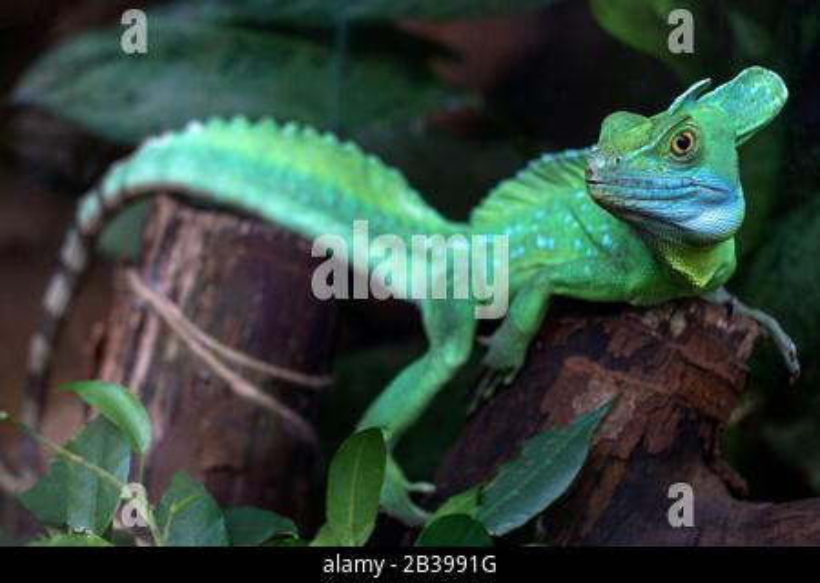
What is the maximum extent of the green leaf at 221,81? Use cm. 26.5 centimeters
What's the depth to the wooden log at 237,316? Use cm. 88.4 centimeters
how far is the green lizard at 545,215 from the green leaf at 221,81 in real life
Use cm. 31.2 centimeters
